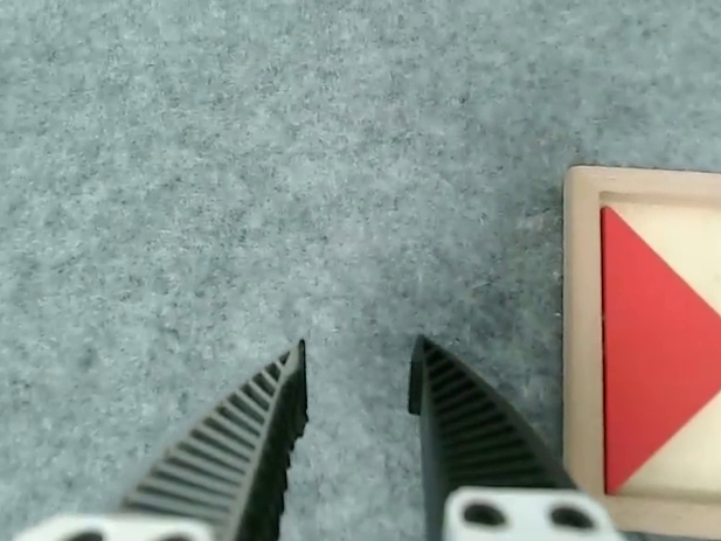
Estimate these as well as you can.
1. Find the depth of the tray at [581, 328].
162 mm.
2. What is the Euclidean distance between the spot at pixel [554, 508] and the tray at [581, 328]?
99 mm.
3. How far back from the lens is the spot at pixel [85, 104]?
195 mm.
4. Checking: how far is the spot at pixel [34, 510] from my camera right now?
172 mm.
5. What distance separates the spot at pixel [224, 348] from the camera?
175 mm.
6. So how far away from us is the spot at pixel [554, 508] in this picture?
73 mm.
7. Find the depth of the spot at pixel [241, 153].
186 mm.
